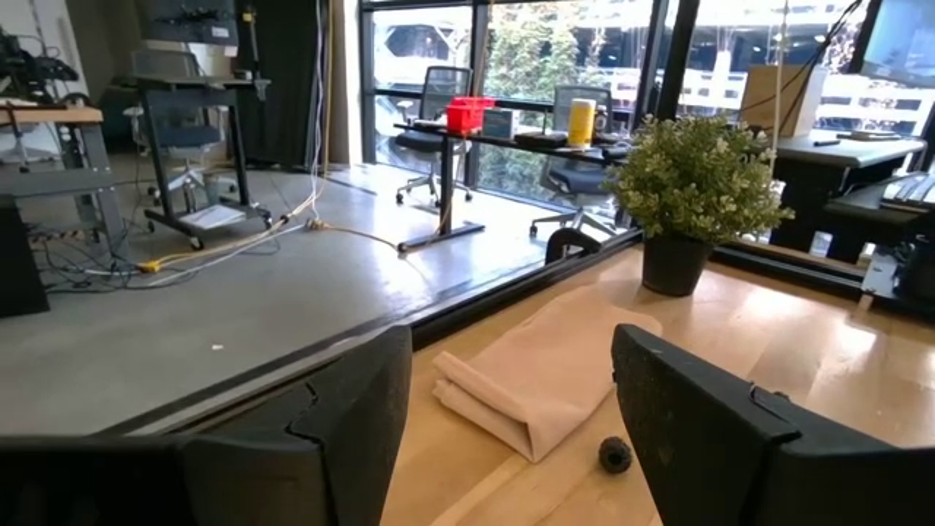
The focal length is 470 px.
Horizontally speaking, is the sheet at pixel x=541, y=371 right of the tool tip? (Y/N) Y
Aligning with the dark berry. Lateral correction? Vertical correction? Correction is 88 mm right and 173 mm down.
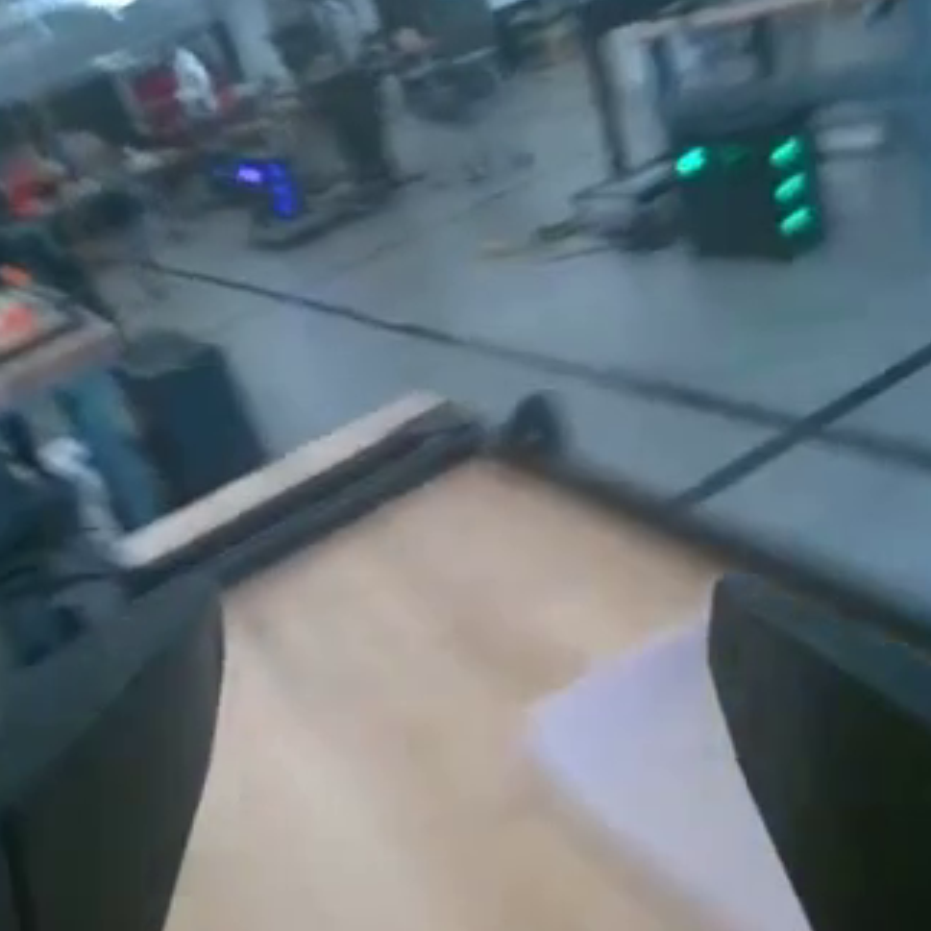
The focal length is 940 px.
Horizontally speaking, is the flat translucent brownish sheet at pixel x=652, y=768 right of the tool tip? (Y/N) Y
